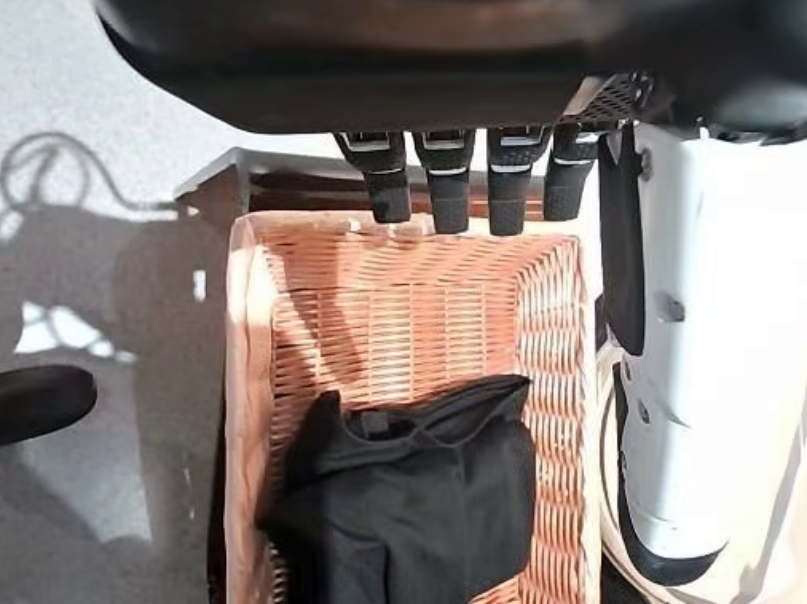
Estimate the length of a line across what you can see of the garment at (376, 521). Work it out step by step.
Physical size ≈ 17.5 cm
Edges: (264, 533), (532, 505)
Size in the image = √((532 − 264)² + (533 − 505)²) = 269 px
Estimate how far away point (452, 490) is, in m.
0.324
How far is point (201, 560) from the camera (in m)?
0.568
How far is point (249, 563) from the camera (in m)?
0.257
